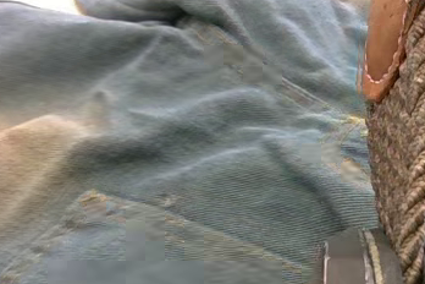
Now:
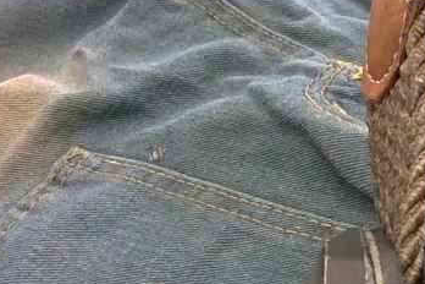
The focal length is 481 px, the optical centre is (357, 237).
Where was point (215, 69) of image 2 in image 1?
[231, 118]
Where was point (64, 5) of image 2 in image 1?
[87, 47]
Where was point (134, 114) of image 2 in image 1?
[150, 159]
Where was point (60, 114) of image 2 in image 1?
[78, 158]
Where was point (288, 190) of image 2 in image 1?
[296, 245]
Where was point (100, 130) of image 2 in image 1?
[116, 173]
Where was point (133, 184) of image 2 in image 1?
[147, 230]
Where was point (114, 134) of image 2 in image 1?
[129, 178]
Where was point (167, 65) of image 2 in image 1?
[185, 112]
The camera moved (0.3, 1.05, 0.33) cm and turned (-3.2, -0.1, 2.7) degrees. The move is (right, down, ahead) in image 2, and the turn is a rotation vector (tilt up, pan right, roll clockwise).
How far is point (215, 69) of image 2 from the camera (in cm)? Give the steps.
Match in image 1: (231, 118)
Lens distortion: small
With the camera's turn undone = (231, 118) rotated by (3.2, 0.1, -2.7) degrees = (224, 95)
Shift in y = 95 - 69 = 26 px
Pixels from centre = 95 - 237 = -142 px
Depth = (focal length * move down - pixels from centre * move ahead) / shift = (481 * 1.05 - (-142) * 0.33) / 26 = (505.05 - (-46.86)) / 26 = 551.91 / 26 = 21.2 cm
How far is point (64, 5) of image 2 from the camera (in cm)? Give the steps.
Match in image 1: (87, 47)
Lens distortion: small
With the camera's turn undone = (87, 47) rotated by (3.2, 0.1, -2.7) degrees = (72, 29)
Shift in y = 29 - 5 = 24 px
Pixels from centre = 29 - 237 = -208 px
Depth = (focal length * move down - pixels from centre * move ahead) / shift = (481 * 1.05 - (-208) * 0.33) / 24 = (505.05 - (-68.64)) / 24 = 573.69 / 24 = 23.9 cm
